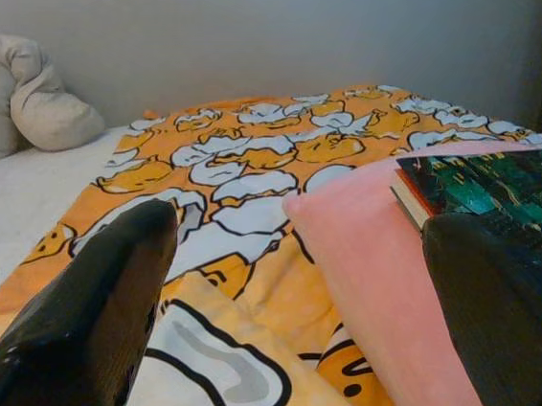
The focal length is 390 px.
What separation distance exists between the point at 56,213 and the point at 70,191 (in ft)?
0.29

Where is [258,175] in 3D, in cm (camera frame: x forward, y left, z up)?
(67.2, 2.2, 4.6)

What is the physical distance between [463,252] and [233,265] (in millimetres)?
368

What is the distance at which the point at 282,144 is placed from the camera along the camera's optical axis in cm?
80.2

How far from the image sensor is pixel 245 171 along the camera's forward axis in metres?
0.69

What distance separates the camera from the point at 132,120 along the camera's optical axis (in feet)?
3.91

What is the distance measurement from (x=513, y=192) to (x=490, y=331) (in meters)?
0.20

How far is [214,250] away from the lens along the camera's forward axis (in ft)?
1.56

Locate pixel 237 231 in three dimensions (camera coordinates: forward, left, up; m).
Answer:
(0.509, 0.044, -0.037)

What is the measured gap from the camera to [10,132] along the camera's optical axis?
3.310ft

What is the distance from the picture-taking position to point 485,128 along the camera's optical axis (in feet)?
2.43

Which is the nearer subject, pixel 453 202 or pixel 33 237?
pixel 453 202

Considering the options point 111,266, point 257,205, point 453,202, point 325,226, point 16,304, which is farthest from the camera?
point 257,205

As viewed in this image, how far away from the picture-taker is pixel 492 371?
2.95 inches

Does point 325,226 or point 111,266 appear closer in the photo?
point 111,266

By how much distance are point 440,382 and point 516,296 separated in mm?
153

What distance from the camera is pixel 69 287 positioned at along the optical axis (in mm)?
63

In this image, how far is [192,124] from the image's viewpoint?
1.00 metres

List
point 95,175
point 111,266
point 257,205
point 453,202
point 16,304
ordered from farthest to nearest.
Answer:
point 95,175 > point 257,205 > point 16,304 > point 453,202 > point 111,266

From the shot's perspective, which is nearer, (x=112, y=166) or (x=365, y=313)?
(x=365, y=313)

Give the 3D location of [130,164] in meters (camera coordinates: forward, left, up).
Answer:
(0.808, 0.292, 0.080)

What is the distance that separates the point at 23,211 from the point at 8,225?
0.163ft

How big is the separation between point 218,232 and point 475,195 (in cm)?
33.7
